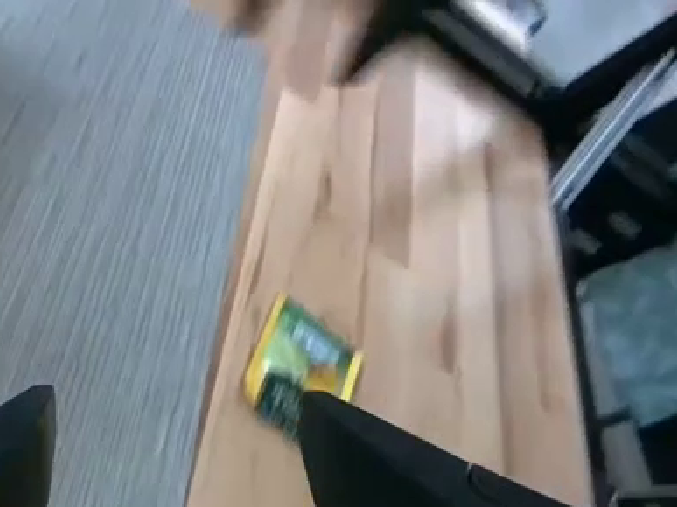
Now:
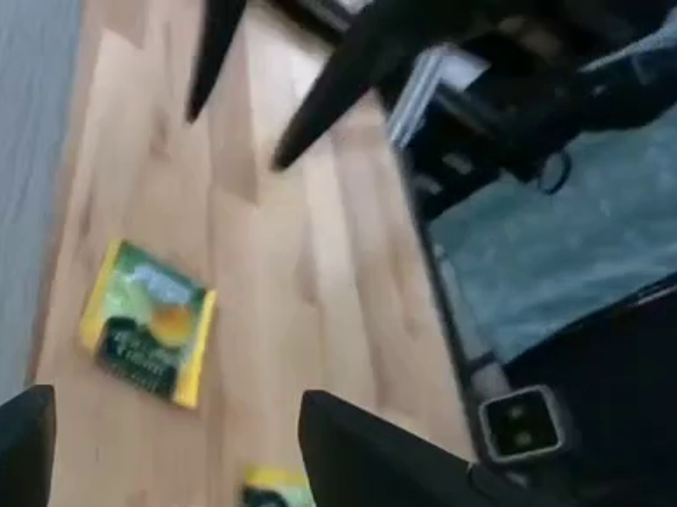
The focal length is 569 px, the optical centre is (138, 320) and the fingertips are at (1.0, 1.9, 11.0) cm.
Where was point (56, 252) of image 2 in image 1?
[230, 305]
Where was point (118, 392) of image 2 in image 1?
[271, 442]
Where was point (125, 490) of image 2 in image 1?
out of view
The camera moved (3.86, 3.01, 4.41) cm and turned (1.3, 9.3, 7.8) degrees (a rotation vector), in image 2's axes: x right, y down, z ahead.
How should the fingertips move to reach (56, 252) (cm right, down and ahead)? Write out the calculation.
Match in image 1: (230, 305)
Lens distortion: small
With the camera's turn undone = (230, 305) rotated by (-1.3, -9.3, -7.8) degrees = (135, 312)
Shift in x = 135 - 56 = 79 px
Pixels from centre = 135 - 138 = -3 px
Depth = (focal length * move right - pixels from centre * move ahead) / shift = (569 * 3.86 - (-3) * 4.41) / 79 = (2196.34 - (-13.23)) / 79 = 2209.57 / 79 = 28.0 cm
Right of the camera = (x - centre x) * depth / focal length = (56 - 138) * 28.0 / 569 = -4.0 cm
Down from the camera = (y - centre y) * depth / focal length = (252 - 320) * 28.0 / 569 = -3.3 cm
From the fingertips = (right, down, depth) - fingertips = (-4.0, -3.3, 28.0) - (1.0, 1.9, 11.0) = (-5.0, -5.2, 17.0) cm
If I closed now, would that point be between the fingertips? no
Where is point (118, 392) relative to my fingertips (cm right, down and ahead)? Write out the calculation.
Match in image 1: (271, 442)
Lens distortion: small
With the camera's turn undone = (271, 442) rotated by (-1.3, -9.3, -7.8) degrees = (193, 440)
Shift in x = 193 - 118 = 75 px
Pixels from centre = 193 - 138 = 55 px
Depth = (focal length * move right - pixels from centre * move ahead) / shift = (569 * 3.86 - 55 * 4.41) / 75 = (2196.34 - 242.55) / 75 = 1953.79 / 75 = 26.1 cm
Right of the camera = (x - centre x) * depth / focal length = (118 - 138) * 26.1 / 569 = -0.9 cm
Down from the camera = (y - centre y) * depth / focal length = (392 - 320) * 26.1 / 569 = 3.3 cm
From the fingertips = (right, down, depth) - fingertips = (-0.9, 3.3, 26.1) - (1.0, 1.9, 11.0) = (-1.9, 1.4, 15.1) cm
If I closed now, would that point be between the fingertips? no
